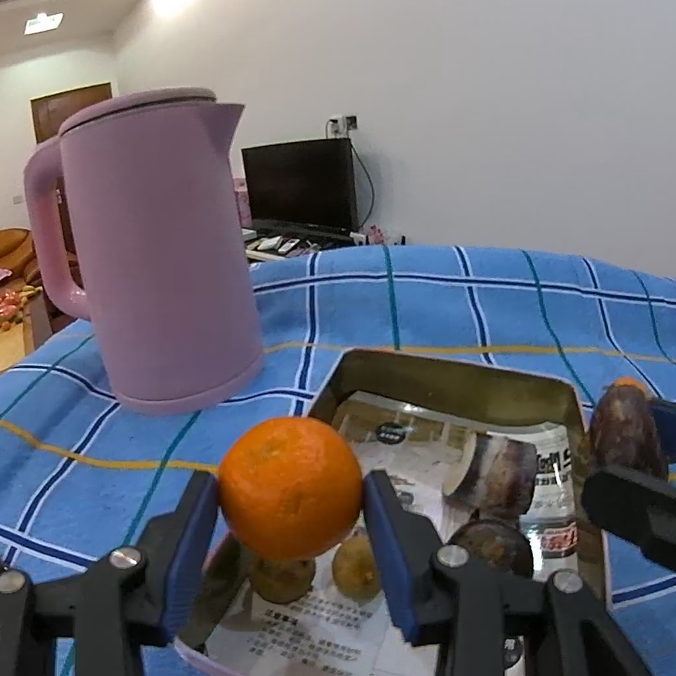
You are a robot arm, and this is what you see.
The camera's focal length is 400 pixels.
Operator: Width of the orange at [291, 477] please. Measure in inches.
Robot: ~1.6 inches
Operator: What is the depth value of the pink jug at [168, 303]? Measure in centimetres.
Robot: ~25.4 centimetres
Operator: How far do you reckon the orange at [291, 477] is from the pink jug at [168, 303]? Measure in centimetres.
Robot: ~18.4 centimetres
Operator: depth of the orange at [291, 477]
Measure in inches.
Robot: ~4.2 inches
